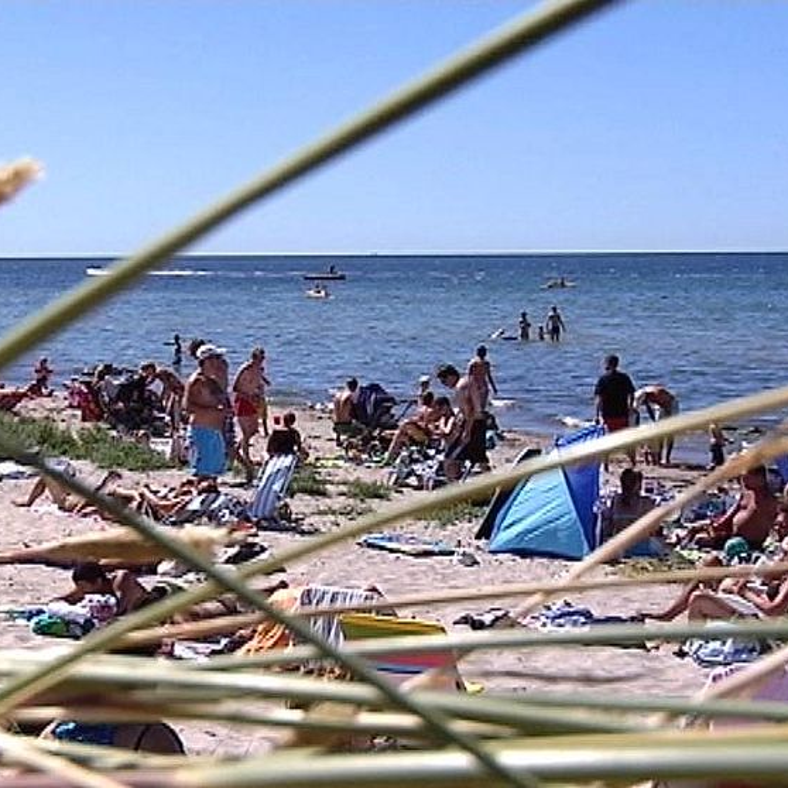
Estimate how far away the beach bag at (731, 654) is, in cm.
654.7
